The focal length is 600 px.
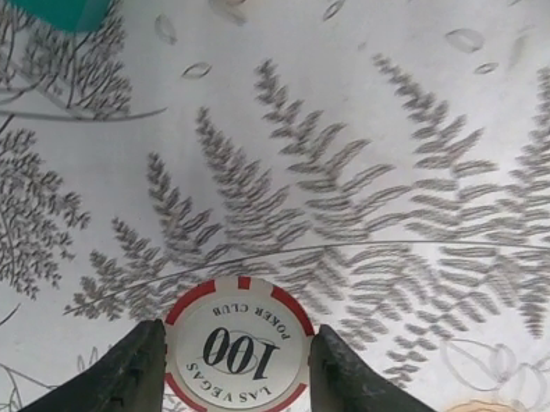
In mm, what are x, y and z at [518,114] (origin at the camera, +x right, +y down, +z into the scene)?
(64, -24, 162)

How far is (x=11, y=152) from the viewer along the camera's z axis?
15.7 centimetres

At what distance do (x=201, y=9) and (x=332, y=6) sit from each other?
0.032 metres

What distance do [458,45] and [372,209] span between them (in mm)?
47

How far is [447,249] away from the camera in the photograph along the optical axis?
17.3cm

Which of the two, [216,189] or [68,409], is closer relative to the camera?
[68,409]

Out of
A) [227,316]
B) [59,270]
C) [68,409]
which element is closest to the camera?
[68,409]

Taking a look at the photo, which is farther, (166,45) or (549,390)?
(549,390)

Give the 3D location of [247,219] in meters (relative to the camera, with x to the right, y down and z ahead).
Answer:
(-0.008, 0.004, 0.167)

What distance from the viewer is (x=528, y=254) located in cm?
17.4

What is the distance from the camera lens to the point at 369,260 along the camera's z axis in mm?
172

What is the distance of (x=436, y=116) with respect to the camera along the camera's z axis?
16.1 cm

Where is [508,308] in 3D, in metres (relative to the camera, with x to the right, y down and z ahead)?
(0.069, 0.031, 0.179)

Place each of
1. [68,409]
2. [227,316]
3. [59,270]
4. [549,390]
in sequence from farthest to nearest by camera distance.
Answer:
1. [549,390]
2. [59,270]
3. [227,316]
4. [68,409]

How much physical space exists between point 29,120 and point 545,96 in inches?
5.28

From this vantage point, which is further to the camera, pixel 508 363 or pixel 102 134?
pixel 508 363

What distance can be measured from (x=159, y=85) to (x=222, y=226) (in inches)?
1.61

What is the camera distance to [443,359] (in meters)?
0.183

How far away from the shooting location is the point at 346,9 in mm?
152

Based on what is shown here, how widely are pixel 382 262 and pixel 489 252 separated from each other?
31 mm

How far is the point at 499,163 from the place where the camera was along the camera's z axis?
16.6 cm

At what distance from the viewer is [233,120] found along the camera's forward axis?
0.520 feet

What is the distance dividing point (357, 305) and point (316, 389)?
0.059 m
